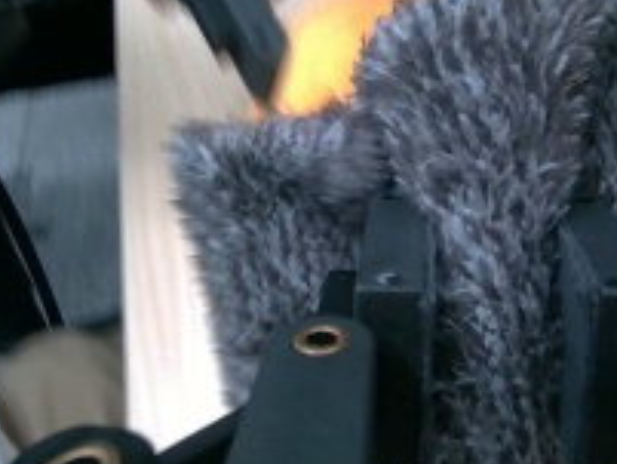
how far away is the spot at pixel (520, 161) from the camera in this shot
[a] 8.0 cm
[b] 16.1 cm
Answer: a
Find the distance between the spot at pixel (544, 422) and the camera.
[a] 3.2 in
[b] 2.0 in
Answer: a
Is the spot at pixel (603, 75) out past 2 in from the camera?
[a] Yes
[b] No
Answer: a
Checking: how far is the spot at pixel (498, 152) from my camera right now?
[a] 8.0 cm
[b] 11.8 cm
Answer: a
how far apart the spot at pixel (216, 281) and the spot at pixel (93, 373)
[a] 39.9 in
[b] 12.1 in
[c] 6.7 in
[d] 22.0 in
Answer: b
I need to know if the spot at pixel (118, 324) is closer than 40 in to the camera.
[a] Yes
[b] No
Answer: a
